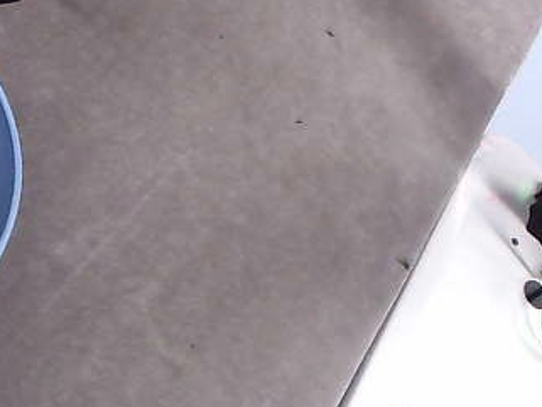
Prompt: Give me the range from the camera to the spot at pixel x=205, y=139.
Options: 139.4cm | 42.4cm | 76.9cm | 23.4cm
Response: 42.4cm

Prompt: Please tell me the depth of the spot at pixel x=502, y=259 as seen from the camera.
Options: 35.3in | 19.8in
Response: 19.8in

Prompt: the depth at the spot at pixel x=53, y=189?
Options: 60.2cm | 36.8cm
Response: 36.8cm

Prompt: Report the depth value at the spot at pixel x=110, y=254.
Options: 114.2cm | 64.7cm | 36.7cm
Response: 36.7cm

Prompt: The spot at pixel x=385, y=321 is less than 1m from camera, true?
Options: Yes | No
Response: Yes

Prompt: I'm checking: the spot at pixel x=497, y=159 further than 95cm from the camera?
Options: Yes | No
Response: No

